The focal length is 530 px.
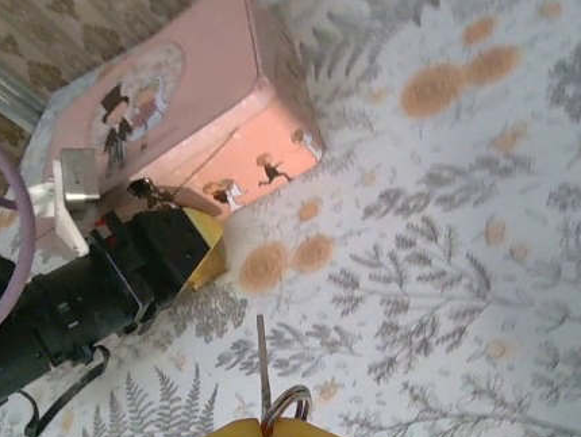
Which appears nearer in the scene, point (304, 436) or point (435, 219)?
point (304, 436)

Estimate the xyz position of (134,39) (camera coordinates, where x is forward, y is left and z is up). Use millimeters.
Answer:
(748, 221, 252)

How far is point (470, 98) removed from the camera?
360 millimetres

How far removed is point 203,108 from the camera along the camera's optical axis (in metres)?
0.37

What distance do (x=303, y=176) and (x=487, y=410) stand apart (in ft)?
0.71

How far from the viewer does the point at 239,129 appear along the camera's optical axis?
1.198 ft

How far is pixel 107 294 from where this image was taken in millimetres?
327

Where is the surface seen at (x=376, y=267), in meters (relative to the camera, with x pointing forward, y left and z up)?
(0.332, -0.053, -0.031)

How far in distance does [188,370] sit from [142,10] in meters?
0.52

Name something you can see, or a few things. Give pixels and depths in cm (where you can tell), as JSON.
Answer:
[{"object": "pink tin", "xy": [191, 102], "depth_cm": 38.9}, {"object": "floral tabletop", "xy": [527, 195], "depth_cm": 30.1}, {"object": "key", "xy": [262, 356]}]

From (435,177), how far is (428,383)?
13.1cm

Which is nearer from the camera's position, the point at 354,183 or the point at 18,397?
the point at 354,183

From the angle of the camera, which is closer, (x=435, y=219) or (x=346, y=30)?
(x=435, y=219)

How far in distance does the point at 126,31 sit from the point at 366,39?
1.379 ft

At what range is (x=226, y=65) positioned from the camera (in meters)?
0.39

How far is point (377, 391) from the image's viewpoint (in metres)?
0.29

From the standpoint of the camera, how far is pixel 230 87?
0.37 m

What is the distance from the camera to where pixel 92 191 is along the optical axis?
35.3 centimetres
